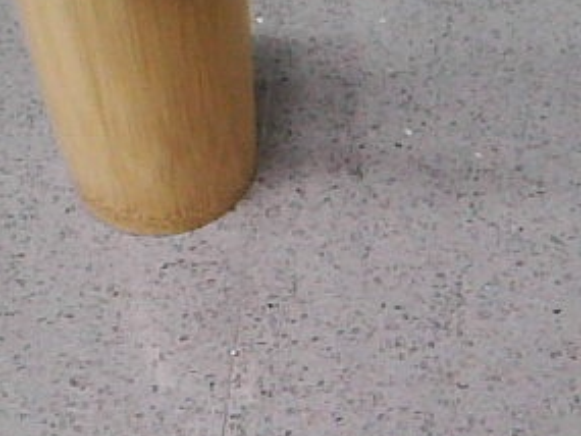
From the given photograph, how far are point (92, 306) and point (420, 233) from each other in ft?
0.433

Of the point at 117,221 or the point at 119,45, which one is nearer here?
the point at 119,45

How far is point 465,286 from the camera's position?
1.267 feet

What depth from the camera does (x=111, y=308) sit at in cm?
38.1

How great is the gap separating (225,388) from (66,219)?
103 mm

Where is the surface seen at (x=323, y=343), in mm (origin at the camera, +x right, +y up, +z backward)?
(12, -46, -371)

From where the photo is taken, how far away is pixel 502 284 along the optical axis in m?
0.387

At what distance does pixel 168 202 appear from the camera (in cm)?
38.5

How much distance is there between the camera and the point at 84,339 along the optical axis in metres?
0.373

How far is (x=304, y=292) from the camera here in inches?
15.15

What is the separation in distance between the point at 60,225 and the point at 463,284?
163mm

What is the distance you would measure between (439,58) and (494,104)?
0.122 ft

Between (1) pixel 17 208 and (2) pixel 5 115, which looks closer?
(1) pixel 17 208

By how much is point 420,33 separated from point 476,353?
17.4 cm

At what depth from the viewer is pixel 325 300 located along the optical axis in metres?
0.383

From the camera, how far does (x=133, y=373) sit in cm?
36.4

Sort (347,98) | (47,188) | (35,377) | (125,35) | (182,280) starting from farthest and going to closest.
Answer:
(347,98), (47,188), (182,280), (35,377), (125,35)

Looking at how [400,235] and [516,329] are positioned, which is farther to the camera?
[400,235]

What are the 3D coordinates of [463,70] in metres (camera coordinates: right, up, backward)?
(0.079, 0.068, -0.460)

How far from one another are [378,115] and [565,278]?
11.1 centimetres

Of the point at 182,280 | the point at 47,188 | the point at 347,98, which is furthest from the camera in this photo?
the point at 347,98

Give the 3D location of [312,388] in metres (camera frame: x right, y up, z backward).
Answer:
(0.008, -0.061, -0.360)

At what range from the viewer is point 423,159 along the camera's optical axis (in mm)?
426
